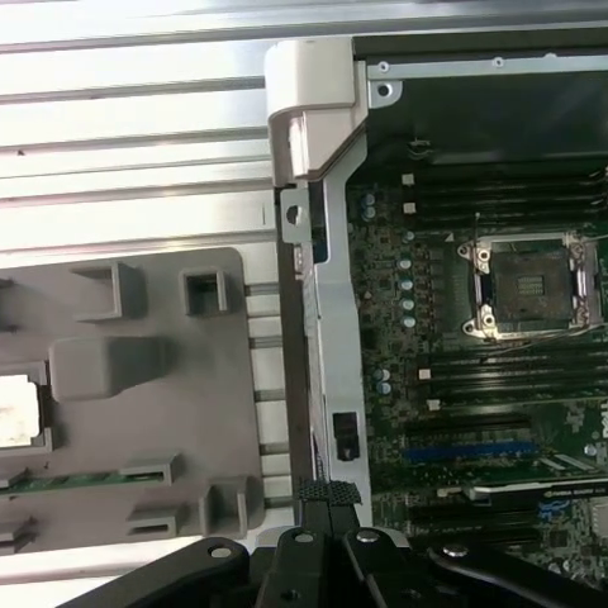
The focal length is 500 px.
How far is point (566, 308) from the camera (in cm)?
36.0
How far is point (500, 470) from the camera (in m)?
0.310
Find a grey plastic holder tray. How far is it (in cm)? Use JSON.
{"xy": [129, 347], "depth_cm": 28.1}
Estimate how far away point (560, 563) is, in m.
0.357
